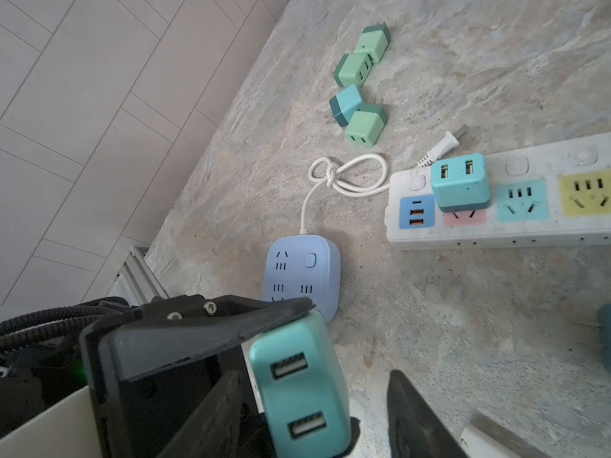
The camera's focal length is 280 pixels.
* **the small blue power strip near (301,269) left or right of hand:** left
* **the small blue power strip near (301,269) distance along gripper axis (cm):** 21.5
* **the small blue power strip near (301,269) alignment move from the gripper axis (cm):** left: 1.2 / down: 10.9
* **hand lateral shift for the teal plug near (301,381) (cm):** left: 0.3
